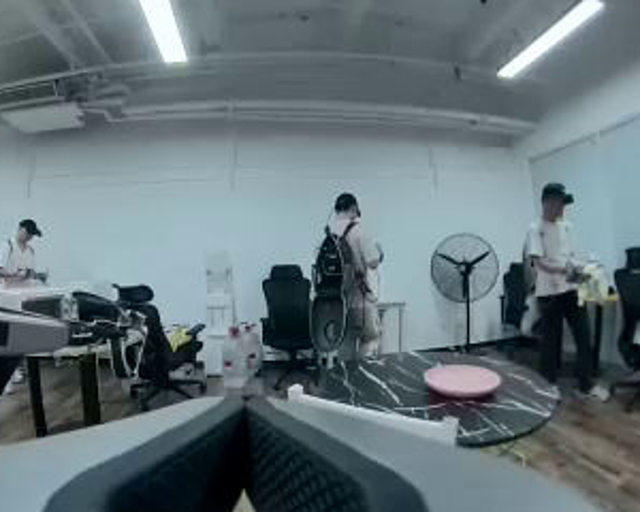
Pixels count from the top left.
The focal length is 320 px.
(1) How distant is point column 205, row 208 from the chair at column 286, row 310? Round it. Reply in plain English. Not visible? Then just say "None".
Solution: A straight line from the chair at column 286, row 310 to point column 205, row 208 would be 140 cm long.
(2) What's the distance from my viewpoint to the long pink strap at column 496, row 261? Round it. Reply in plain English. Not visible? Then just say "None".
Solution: None
